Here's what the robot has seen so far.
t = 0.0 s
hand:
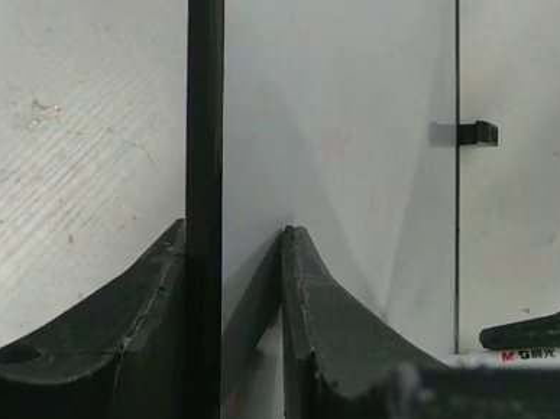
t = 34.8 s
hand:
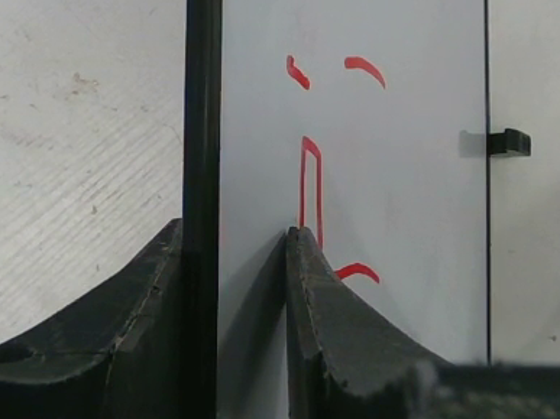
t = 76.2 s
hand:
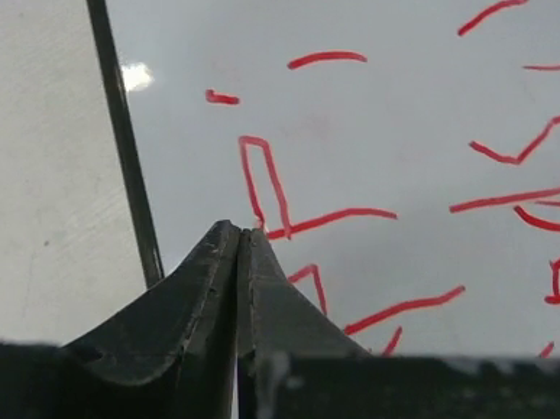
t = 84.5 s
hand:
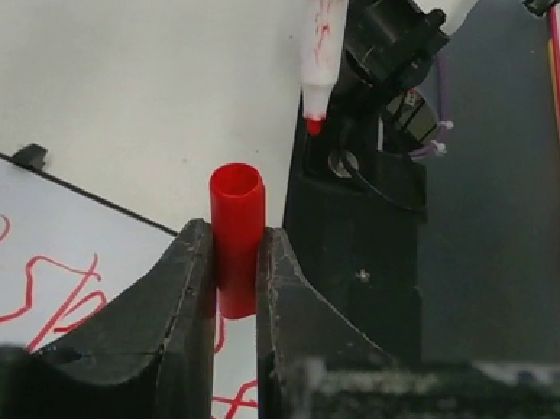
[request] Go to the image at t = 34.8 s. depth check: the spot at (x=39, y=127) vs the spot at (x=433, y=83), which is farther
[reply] the spot at (x=39, y=127)
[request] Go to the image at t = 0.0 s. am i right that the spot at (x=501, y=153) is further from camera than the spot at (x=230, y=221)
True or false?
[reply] true
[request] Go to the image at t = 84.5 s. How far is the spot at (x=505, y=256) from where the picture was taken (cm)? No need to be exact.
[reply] 61 cm
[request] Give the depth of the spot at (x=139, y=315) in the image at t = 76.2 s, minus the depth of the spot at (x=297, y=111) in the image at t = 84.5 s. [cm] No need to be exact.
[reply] -50 cm
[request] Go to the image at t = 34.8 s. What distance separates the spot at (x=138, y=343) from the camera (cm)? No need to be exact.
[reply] 8 cm
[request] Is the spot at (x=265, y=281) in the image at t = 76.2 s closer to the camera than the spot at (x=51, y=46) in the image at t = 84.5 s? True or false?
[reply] true
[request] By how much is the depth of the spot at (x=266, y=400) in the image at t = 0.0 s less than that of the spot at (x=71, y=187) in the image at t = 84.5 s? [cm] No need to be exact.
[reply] 31 cm
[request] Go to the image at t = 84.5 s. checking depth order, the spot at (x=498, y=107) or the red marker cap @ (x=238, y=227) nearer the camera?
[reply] the red marker cap @ (x=238, y=227)
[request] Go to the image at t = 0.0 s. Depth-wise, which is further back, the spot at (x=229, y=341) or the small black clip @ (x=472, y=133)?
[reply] the small black clip @ (x=472, y=133)
